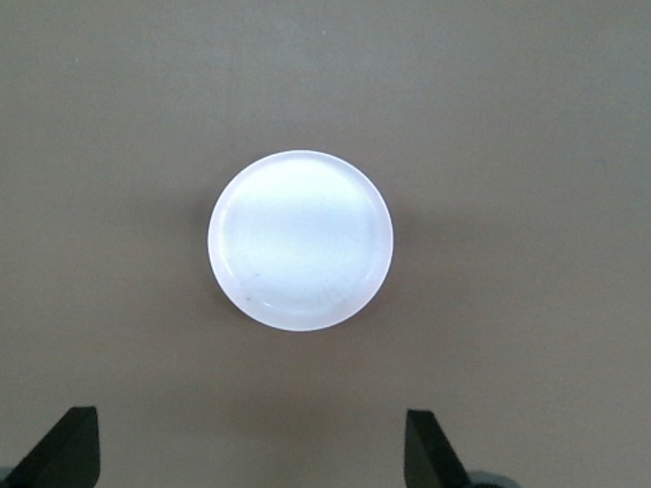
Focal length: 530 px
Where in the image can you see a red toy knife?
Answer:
no red toy knife in view
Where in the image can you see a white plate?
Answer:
(301, 239)
